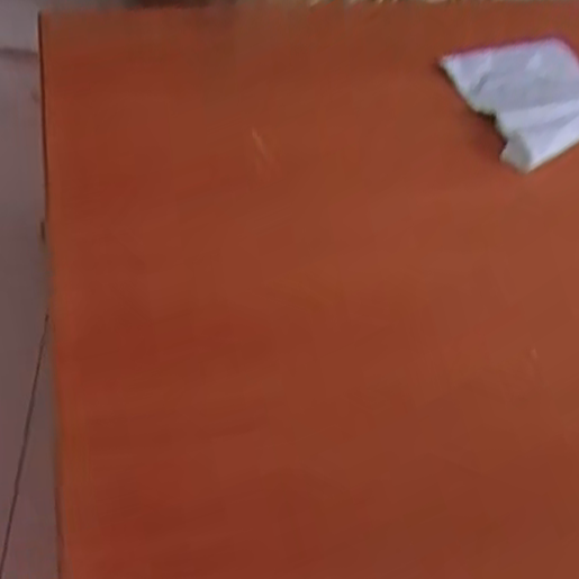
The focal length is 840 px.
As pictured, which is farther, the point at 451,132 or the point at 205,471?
the point at 451,132

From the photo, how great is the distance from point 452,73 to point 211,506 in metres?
0.518

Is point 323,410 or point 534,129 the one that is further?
point 534,129

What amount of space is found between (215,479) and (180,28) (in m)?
0.542

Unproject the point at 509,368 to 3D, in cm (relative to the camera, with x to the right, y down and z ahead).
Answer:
(15.7, 5.7, 61.0)

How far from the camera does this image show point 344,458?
53.3 centimetres

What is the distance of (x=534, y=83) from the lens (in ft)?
2.716

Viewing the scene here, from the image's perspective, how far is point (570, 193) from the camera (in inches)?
29.50

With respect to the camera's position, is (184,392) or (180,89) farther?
(180,89)

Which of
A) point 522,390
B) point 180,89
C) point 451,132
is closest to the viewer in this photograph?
point 522,390

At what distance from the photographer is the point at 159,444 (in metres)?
0.521

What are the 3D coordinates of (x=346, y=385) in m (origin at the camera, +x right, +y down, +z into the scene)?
(0.037, 0.061, 0.539)

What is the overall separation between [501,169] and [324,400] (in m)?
0.322

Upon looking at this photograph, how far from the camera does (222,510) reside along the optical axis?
52.0 cm

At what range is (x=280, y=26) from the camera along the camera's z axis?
110.3 centimetres

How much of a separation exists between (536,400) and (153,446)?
272 millimetres

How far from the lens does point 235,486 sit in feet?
1.721

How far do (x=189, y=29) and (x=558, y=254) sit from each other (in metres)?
0.461

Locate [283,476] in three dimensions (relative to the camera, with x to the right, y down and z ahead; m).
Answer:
(-0.004, 0.118, 0.528)

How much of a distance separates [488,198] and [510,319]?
123mm

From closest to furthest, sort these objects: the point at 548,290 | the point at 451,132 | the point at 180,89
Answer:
the point at 548,290
the point at 451,132
the point at 180,89

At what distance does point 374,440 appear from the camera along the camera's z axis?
54.1 centimetres

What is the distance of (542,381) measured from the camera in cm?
61.4
